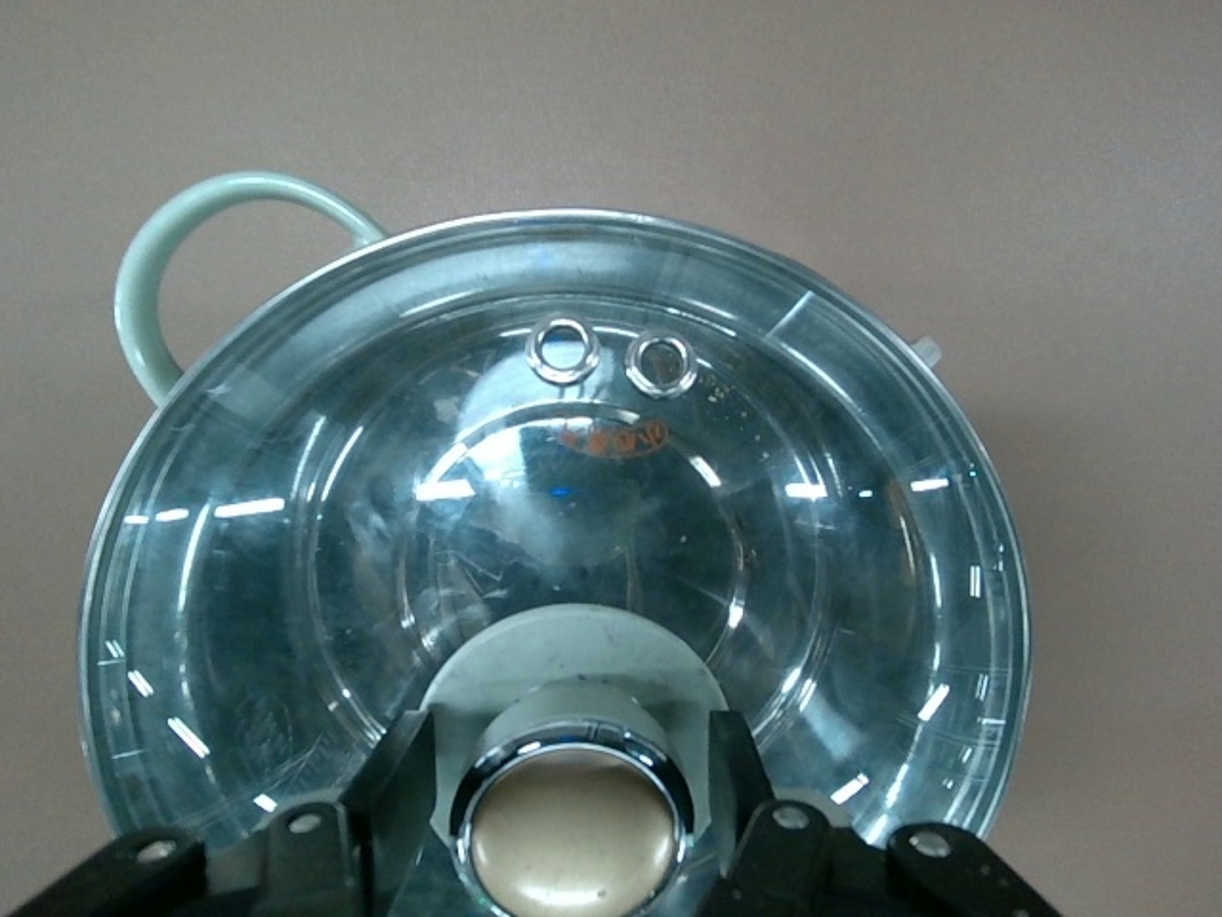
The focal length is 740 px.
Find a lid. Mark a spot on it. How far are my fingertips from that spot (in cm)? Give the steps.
Where the fingertips would meet: at (570, 746), depth: about 16.4 cm
Lid: at (493, 419), depth: about 21.8 cm
Ahead = object depth - fingertip depth = 21.8 - 16.4 = 5.4 cm
Right of the fingertips: about -2.6 cm
Down from the fingertips: about -7.6 cm
Straight-line distance = sqrt(ahead^2 + right^2 + down^2) = sqrt(5.4^2 + (-2.6)^2 + (-7.6)^2) = 9.7 cm
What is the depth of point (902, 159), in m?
0.308
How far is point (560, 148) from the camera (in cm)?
29.6
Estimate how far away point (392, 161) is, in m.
0.293
